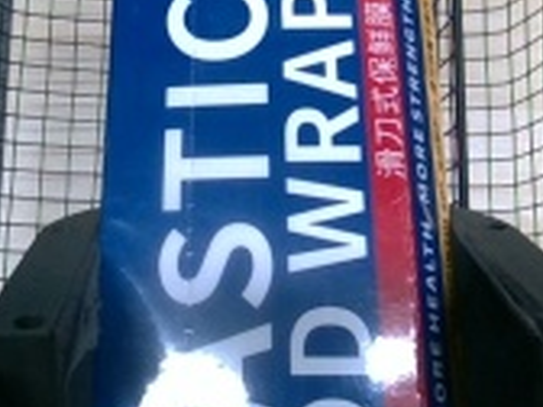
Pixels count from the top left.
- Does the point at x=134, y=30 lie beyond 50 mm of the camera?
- Yes.
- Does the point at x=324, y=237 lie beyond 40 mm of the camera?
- Yes.
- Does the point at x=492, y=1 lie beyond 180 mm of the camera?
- Yes.
